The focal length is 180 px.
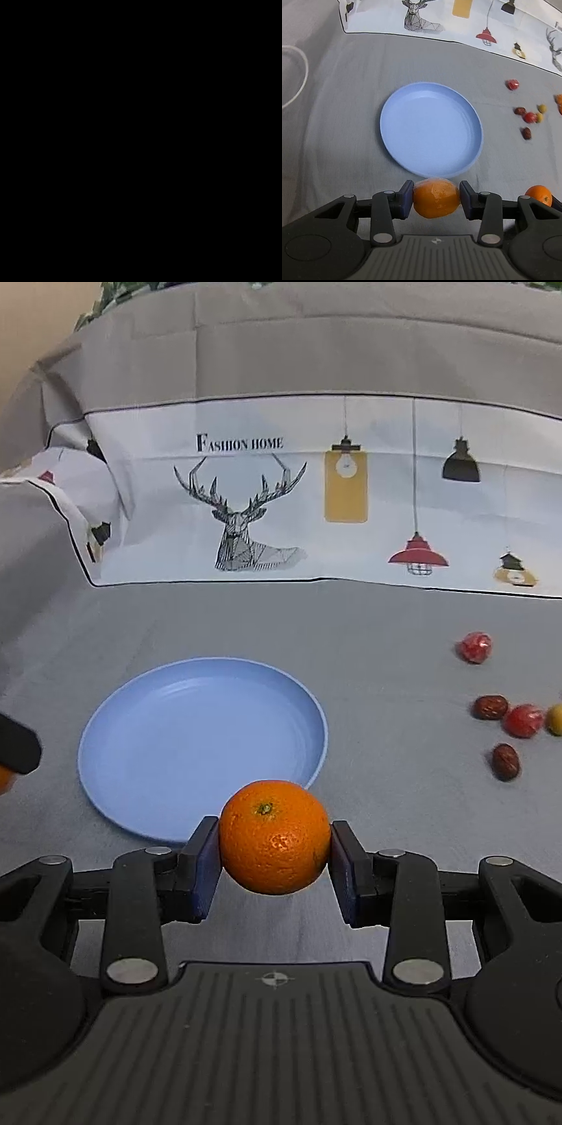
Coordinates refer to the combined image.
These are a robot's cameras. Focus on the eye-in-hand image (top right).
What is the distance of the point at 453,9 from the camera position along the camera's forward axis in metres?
0.479

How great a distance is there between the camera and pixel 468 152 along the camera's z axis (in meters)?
0.346

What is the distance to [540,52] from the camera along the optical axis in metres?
0.569

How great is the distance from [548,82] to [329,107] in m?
0.687

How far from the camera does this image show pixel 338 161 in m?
0.297

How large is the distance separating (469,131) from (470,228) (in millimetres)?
192

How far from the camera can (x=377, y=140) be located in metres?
0.327

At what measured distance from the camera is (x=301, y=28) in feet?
0.733

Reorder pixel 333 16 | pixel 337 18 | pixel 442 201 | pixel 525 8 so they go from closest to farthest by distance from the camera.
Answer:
pixel 442 201
pixel 333 16
pixel 337 18
pixel 525 8

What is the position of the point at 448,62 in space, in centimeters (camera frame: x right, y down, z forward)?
(6.8, -20.3, 44.7)

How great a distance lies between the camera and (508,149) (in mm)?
381

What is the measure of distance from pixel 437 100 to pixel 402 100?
7.6cm

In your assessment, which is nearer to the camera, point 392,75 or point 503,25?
point 392,75

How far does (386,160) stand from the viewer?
0.317 metres

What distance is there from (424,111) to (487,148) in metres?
0.155

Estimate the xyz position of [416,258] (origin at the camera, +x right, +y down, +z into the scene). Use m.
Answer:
(-0.003, 0.038, 0.050)

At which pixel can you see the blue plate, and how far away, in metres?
(394, 133), 0.330 metres

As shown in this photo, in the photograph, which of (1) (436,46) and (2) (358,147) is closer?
(2) (358,147)
